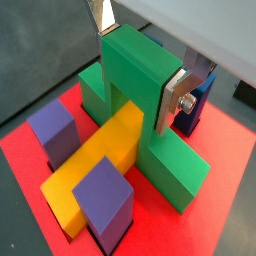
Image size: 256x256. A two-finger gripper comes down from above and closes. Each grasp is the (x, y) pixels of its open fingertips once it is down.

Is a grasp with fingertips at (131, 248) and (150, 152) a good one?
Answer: No

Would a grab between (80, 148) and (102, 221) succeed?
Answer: No

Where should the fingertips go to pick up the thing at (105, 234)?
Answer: [[55, 192], [160, 216]]

